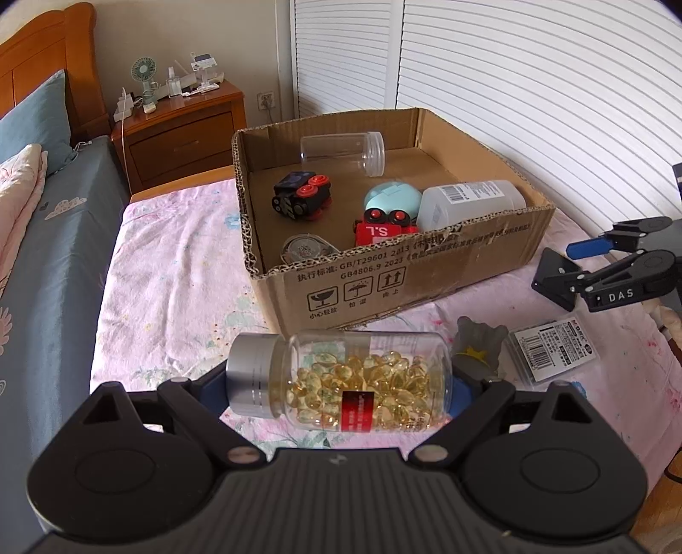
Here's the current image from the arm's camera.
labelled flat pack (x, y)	<554, 350>
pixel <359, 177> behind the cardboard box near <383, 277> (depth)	15 cm
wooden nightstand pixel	<183, 128>
